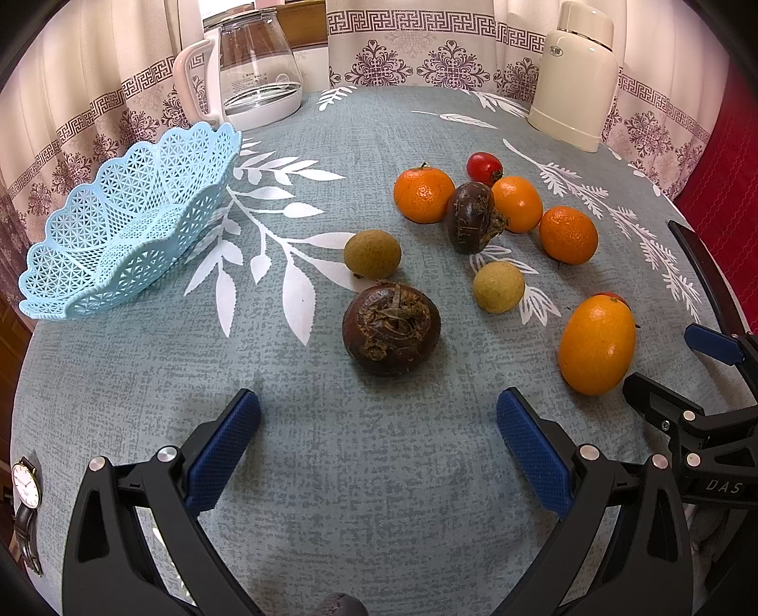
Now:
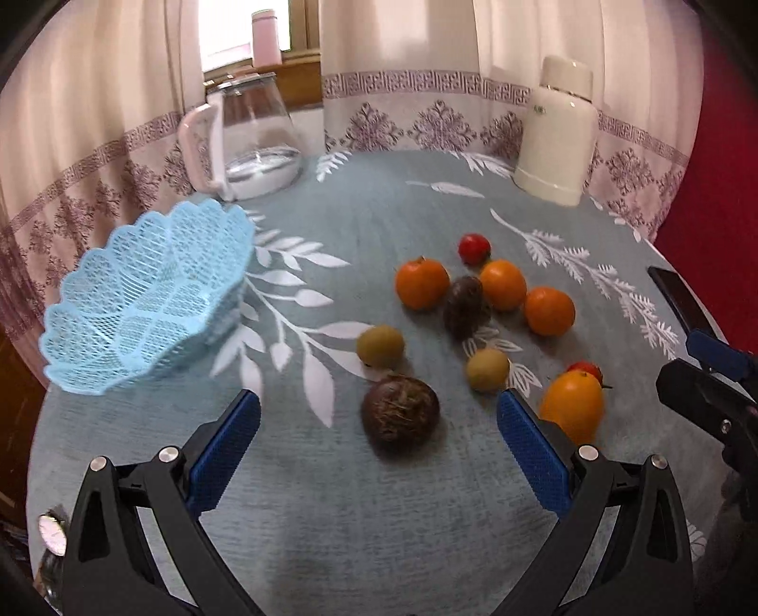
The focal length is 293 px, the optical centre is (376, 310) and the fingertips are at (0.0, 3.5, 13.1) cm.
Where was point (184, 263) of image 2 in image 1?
[172, 188]
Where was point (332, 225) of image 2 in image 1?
[330, 144]
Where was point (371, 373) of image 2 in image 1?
[361, 284]
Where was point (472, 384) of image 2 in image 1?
[479, 302]
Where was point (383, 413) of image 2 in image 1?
[370, 324]
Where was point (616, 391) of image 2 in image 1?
[641, 336]
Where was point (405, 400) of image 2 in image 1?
[397, 309]
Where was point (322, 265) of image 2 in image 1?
[315, 179]
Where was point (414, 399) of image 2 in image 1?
[408, 307]
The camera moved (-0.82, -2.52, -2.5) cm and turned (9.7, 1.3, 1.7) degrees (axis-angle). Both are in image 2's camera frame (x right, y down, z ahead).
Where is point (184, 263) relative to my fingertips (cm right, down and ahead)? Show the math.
Same point in image 1: (172, 188)
Lens distortion: too large to triangulate
Estimated depth ≈ 24.4 cm
Right of the camera ≈ -19.1 cm
Down from the camera ≈ -4.7 cm
From the fingertips = (right, down, depth) - fingertips = (-19.1, -4.7, 24.4) - (0.0, 3.5, 13.1) = (-19.1, -8.2, 11.3) cm
If I closed now, would that point be between the fingertips? no
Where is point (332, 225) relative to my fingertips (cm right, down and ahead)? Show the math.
Same point in image 1: (330, 144)
Lens distortion: too large to triangulate
Estimated depth ≈ 30.2 cm
Right of the camera ≈ -4.7 cm
Down from the camera ≈ -9.1 cm
From the fingertips = (right, down, depth) - fingertips = (-4.7, -9.1, 30.2) - (0.0, 3.5, 13.1) = (-4.7, -12.6, 17.1) cm
If I closed now, would that point be between the fingertips? no
